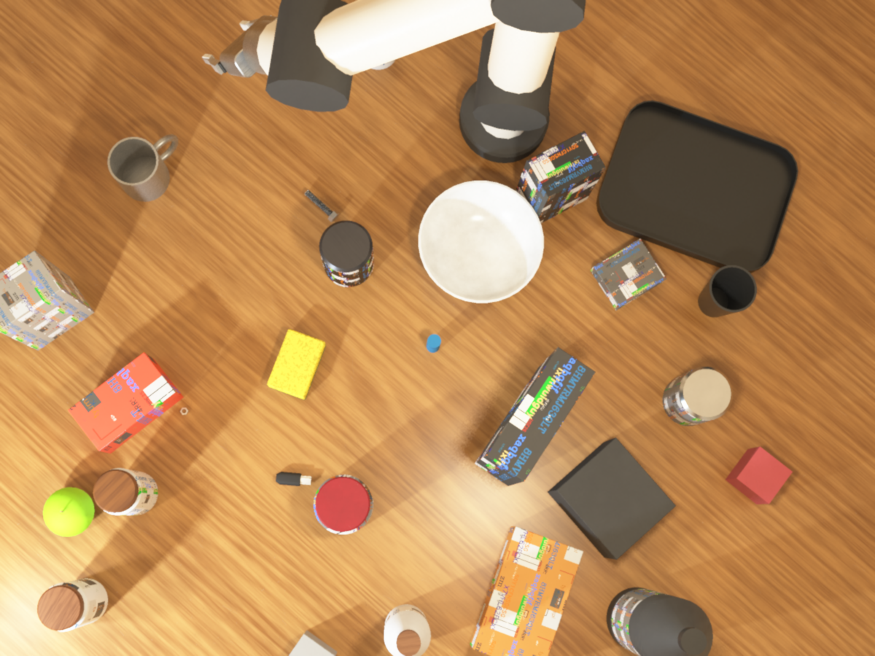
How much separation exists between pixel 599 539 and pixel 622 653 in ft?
0.622

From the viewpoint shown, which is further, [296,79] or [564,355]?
[564,355]

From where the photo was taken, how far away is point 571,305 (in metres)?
1.702

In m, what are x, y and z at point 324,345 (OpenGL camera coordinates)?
(-0.162, -0.026, -1.653)

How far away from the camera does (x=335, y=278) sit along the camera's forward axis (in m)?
1.647

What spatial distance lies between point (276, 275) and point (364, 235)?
6.88 inches

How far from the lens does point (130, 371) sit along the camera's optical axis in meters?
1.592

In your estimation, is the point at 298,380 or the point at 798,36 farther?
the point at 798,36

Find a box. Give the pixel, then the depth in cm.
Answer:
(535, 418), 146.4 cm

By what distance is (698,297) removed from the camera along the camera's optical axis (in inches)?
67.17

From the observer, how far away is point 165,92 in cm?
173.1

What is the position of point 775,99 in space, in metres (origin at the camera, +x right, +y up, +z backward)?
(0.518, 0.350, -1.767)

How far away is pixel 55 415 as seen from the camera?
164.6cm

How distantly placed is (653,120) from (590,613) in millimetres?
737

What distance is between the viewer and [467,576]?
1631mm

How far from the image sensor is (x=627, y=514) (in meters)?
1.559

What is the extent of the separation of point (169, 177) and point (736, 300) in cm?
85.2
